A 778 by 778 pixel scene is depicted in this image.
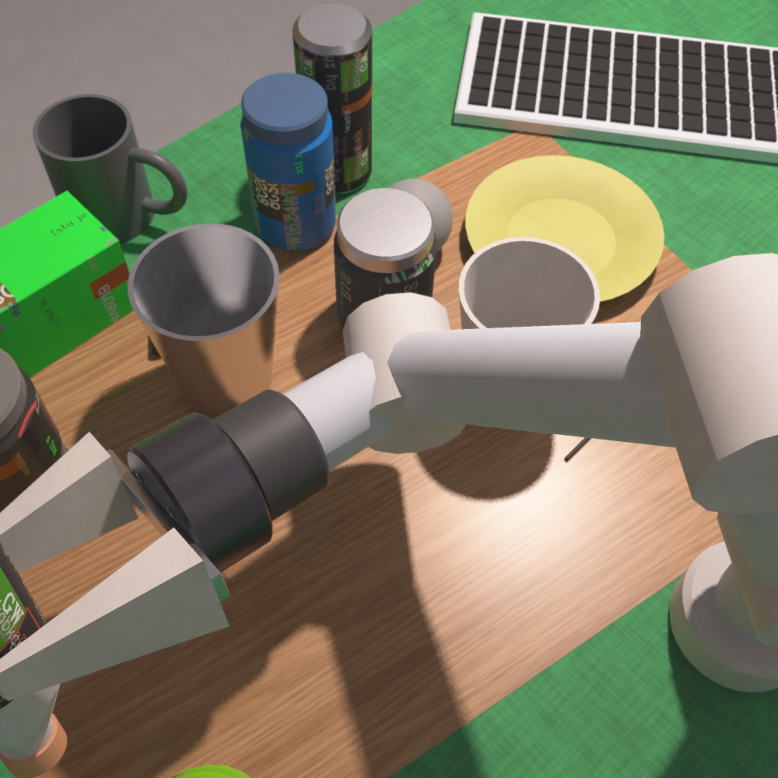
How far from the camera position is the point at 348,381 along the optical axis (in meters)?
0.488

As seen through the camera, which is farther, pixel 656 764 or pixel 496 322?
pixel 496 322

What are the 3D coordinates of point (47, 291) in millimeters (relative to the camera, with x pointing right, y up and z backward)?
(-213, 61, -596)

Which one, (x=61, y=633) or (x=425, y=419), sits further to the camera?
(x=425, y=419)

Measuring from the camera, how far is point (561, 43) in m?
0.809

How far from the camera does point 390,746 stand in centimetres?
51.3

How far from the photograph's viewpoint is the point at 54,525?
0.467m

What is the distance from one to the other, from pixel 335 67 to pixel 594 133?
0.784 ft

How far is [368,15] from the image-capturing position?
2.232 metres

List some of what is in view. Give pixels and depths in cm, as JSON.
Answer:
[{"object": "jar", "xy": [289, 160], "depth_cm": 62.0}, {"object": "can", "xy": [344, 82], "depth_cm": 64.1}]

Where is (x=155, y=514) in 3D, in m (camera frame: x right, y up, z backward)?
(-0.110, -0.059, -0.452)

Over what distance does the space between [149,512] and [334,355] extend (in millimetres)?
224

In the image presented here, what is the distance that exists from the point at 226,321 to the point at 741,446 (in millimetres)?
415

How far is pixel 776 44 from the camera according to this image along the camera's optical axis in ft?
2.753

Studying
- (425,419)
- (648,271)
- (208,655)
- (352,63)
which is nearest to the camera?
(425,419)

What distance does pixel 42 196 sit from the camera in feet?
6.249

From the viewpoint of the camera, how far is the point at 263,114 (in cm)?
60.7

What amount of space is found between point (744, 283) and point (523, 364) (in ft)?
0.352
